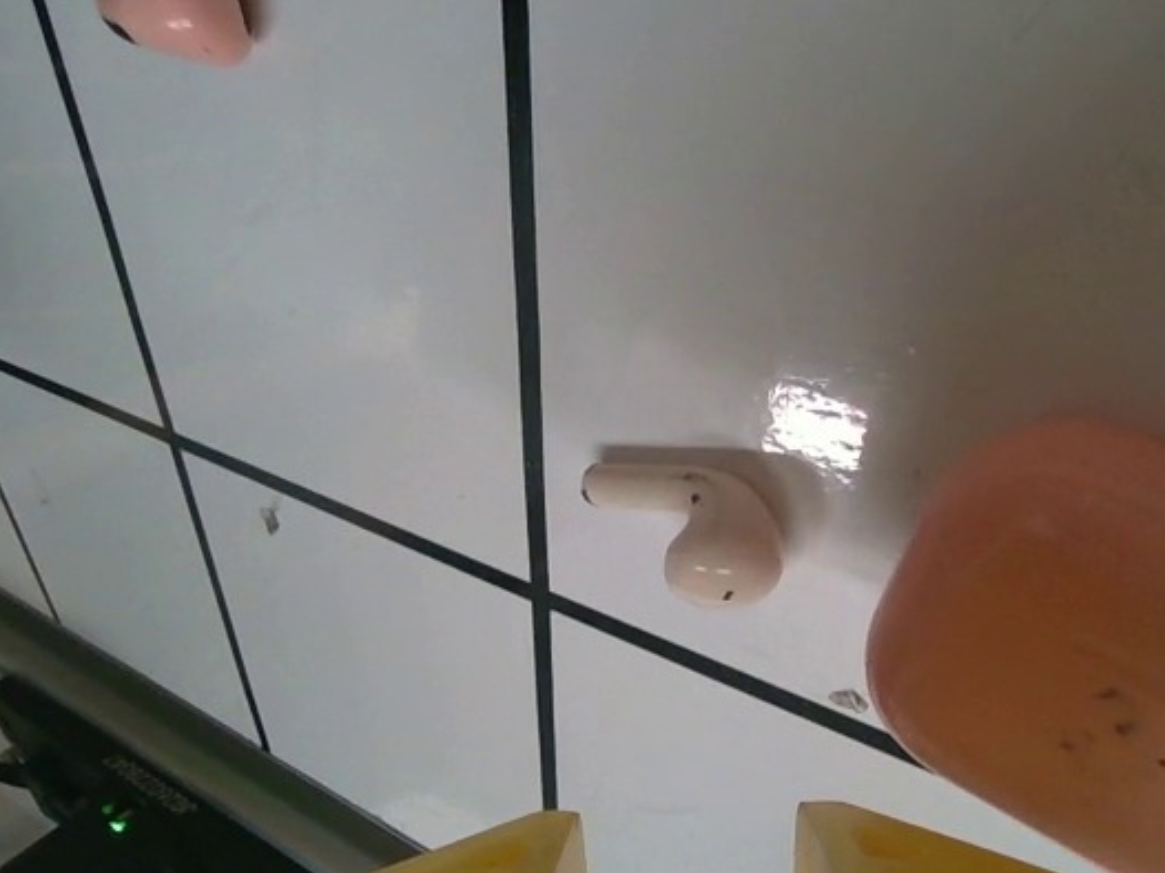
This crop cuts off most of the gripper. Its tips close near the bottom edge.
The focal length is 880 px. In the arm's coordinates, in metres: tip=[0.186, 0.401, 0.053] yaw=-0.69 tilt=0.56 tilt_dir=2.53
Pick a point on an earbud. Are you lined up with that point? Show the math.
Earbud: at (703, 528)
Going straight down, the gripper lands at: (835, 655)
Gap right in the picture ≈ -0.017 m
Gap up in the picture ≈ 0.019 m
Picture right, in the arm's axes = (cos(yaw), sin(yaw)) = (cos(-0.69), sin(-0.69)) = (0.771, -0.637)
Picture up, in the arm's axes = (-sin(yaw), cos(yaw)) = (0.637, 0.771)
Move = gap right × picture right + gap up × picture up = -0.017 × (0.771, -0.637) + 0.019 × (0.637, 0.771) = (-0.001, 0.025) m
Target = tip + move = (0.186, 0.401) + (-0.001, 0.025) = (0.185, 0.426) m
Distance to move = √((-0.001)² + 0.025²) = 0.025 m
Lined up (within 0.02 m)? 0.025 ≥ 0.02, so no
